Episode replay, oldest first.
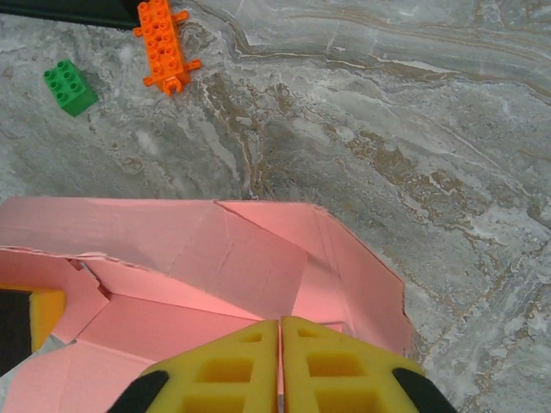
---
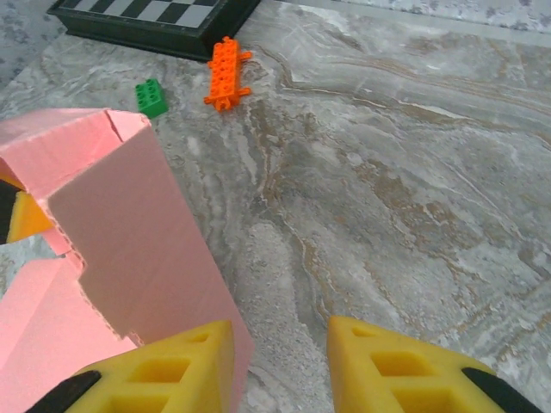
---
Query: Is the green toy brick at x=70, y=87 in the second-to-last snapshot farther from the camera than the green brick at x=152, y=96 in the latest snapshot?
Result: no
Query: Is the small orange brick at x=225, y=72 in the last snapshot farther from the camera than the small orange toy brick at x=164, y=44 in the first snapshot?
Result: yes
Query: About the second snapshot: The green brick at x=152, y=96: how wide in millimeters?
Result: 36
